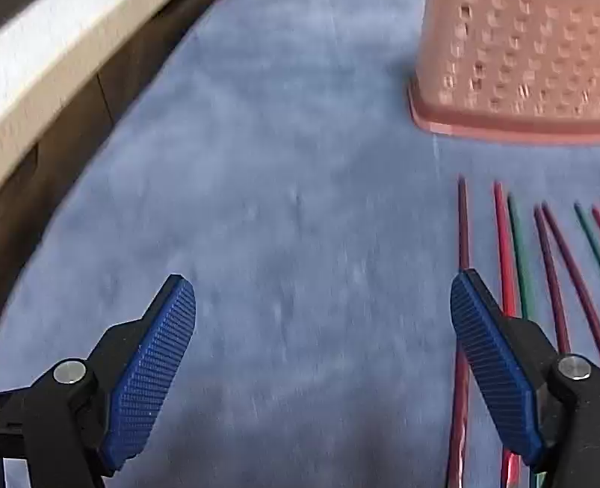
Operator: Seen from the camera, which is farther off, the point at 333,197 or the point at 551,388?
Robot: point at 333,197
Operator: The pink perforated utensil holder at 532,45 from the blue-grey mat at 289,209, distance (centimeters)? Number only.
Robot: 19.7
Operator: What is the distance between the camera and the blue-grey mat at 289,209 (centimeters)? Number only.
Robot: 29.4
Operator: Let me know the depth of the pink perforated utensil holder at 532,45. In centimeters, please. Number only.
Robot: 25.7
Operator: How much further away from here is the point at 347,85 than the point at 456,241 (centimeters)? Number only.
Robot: 8.7
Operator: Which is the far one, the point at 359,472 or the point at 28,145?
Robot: point at 28,145
